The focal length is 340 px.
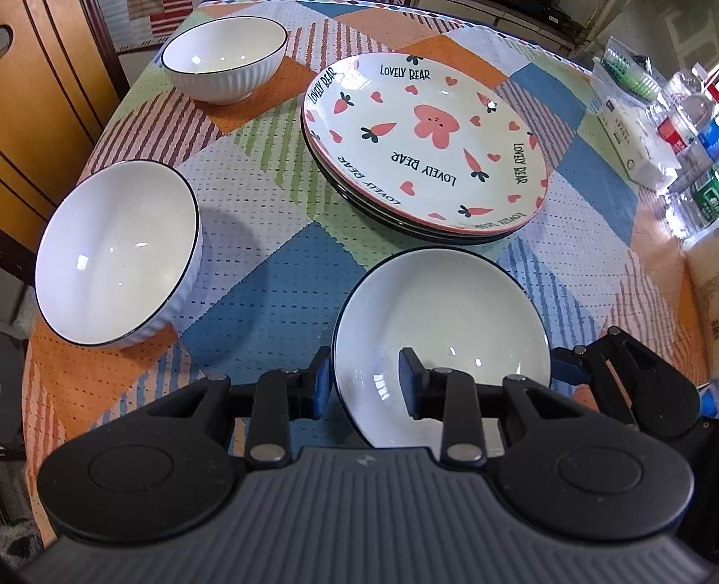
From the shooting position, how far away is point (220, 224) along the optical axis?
0.222m

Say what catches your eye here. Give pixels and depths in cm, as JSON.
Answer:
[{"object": "bowl", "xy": [443, 333], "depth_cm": 18.3}, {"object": "plates", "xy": [425, 144], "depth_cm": 24.9}]

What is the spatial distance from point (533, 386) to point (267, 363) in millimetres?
153

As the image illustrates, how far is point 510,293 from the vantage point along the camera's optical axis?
16.8 cm

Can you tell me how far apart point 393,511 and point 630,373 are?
0.163m

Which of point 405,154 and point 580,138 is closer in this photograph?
point 405,154

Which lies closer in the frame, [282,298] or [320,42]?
[282,298]

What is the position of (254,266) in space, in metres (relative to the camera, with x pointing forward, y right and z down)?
(0.215, -0.072, -0.007)

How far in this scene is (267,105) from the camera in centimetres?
27.7

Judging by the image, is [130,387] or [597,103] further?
[597,103]

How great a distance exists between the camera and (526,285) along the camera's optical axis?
24.4 centimetres

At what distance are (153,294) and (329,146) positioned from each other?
0.503 ft

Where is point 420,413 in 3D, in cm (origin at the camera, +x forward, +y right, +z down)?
(10.0, 1.9, 4.4)

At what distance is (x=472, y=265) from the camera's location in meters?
0.175

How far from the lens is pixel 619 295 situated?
25.8 centimetres

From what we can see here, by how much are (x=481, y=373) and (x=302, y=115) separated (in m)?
0.194

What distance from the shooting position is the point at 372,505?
45mm

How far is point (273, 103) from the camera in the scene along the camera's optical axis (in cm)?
28.0
